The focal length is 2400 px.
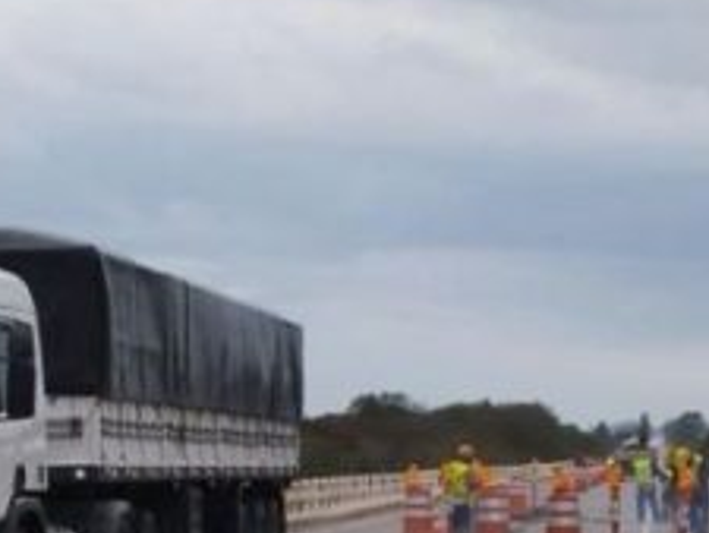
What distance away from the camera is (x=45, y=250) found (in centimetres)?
2163

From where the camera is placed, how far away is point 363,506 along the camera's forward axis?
60661mm

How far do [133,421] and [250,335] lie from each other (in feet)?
22.8

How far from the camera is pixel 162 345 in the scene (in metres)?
23.9

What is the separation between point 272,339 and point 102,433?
32.5 ft

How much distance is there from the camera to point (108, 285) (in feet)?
70.7

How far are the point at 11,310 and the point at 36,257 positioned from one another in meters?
3.03

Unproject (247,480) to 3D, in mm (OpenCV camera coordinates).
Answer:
(-1288, 2574, 28785)

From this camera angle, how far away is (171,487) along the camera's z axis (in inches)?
976

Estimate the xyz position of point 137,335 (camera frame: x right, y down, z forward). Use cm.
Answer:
(-206, 66, 2271)

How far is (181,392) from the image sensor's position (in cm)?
2479

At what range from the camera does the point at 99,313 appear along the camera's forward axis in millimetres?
21421

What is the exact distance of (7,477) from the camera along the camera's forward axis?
18.1 meters

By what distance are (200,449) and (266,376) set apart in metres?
4.57

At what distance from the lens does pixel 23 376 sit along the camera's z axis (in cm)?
1871

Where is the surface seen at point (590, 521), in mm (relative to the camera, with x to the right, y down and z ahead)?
(5478, 5914, 55485)
